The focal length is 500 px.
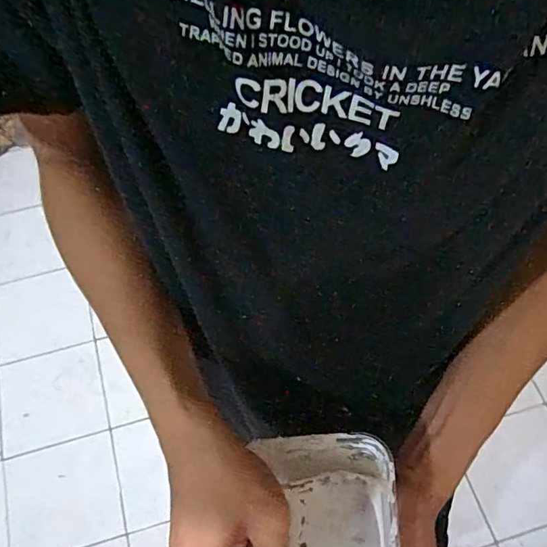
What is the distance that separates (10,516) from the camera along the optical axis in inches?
47.72

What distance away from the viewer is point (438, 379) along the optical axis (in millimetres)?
386

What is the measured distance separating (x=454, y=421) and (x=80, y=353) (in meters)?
1.31

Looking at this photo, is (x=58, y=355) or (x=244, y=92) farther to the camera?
(x=58, y=355)

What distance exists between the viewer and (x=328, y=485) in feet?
1.06

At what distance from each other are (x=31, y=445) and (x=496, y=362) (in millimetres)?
1318

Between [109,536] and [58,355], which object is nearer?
[109,536]

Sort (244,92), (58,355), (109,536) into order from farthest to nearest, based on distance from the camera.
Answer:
(58,355) → (109,536) → (244,92)

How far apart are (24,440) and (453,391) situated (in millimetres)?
1303

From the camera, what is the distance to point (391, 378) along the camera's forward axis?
1.310 feet

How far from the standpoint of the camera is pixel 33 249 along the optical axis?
172.6 centimetres

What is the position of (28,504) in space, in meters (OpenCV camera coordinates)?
(-0.627, 0.597, 1.229)

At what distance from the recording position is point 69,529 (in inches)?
46.54

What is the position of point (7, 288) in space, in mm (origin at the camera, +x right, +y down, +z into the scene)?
(-825, 69, 1640)

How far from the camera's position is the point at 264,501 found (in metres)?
0.26

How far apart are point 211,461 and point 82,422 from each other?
1.22m

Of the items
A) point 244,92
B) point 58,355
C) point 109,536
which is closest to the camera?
point 244,92

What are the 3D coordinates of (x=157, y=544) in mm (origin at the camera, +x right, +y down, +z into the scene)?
(-289, 676, 1155)

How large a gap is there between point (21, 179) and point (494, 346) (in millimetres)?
1863

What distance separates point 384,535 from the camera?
0.32 meters

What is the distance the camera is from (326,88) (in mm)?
222

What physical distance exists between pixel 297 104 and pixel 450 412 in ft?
0.81
